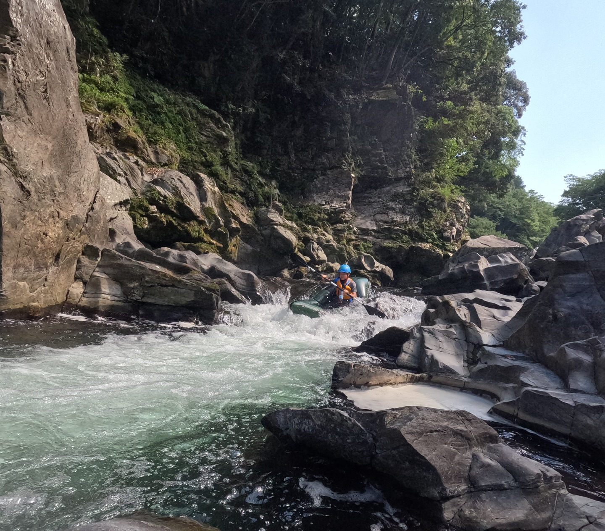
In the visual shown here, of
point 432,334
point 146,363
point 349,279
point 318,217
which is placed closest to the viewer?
point 146,363

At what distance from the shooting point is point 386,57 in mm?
21781

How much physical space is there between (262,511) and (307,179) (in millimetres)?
18291

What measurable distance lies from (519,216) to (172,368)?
32.8m

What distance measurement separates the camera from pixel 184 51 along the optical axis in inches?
666

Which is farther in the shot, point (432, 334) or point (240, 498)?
point (432, 334)

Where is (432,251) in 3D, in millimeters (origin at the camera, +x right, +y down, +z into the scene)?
(5926, -624, 18031)

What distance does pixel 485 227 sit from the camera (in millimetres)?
26719

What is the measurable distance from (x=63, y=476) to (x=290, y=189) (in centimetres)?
1756

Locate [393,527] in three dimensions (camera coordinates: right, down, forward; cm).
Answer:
(51, 147, 221)

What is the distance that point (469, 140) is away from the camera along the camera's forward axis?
73.2 feet

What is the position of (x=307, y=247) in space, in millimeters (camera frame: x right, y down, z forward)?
(193, -730, 15750)

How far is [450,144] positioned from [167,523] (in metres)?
23.1

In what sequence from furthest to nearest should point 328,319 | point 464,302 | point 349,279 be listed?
point 349,279
point 328,319
point 464,302

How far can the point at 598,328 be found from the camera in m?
4.64

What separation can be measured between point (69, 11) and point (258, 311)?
11.1m

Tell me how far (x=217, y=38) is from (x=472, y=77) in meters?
14.7

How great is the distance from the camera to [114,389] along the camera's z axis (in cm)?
402

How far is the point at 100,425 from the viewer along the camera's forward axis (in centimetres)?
324

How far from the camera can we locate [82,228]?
7.10m

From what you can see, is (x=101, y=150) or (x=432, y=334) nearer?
(x=432, y=334)

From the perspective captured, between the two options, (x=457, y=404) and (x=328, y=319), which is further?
(x=328, y=319)

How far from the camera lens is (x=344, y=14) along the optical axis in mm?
19875
